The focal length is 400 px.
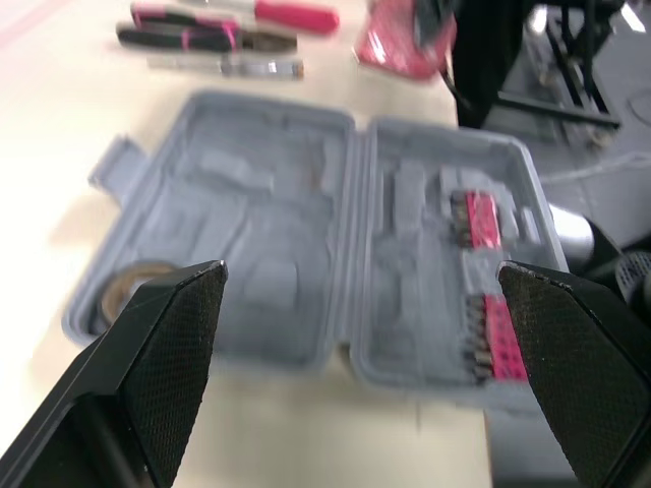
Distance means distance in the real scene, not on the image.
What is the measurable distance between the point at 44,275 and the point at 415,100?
299 millimetres

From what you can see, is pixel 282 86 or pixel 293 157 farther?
pixel 282 86

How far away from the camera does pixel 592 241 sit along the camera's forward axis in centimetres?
34.4

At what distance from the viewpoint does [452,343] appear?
0.668 feet

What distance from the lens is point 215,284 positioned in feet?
0.30

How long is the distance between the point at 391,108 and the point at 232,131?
13.4cm

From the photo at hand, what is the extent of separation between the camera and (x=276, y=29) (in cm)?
39.8

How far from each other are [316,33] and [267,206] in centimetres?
24.8

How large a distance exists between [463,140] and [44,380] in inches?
11.14

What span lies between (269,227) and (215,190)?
0.04 metres

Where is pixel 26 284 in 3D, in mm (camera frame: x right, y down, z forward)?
(-148, 20, 196)

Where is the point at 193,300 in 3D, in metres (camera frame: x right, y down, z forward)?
(-0.026, 0.011, 0.079)

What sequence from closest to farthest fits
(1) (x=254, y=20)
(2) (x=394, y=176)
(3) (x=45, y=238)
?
(3) (x=45, y=238)
(2) (x=394, y=176)
(1) (x=254, y=20)

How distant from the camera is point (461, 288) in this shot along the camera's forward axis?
22.5 centimetres

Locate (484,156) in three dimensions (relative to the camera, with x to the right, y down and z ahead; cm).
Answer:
(11.6, -6.4, 29.3)

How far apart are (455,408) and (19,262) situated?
227 millimetres

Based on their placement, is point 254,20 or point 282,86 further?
point 254,20

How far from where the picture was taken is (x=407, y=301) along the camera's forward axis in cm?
21.4

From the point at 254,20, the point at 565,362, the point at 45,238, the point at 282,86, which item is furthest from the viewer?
the point at 254,20

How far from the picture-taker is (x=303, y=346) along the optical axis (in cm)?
18.9

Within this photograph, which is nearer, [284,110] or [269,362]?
[269,362]

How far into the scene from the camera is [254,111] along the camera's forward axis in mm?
285

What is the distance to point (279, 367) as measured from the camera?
0.17 meters
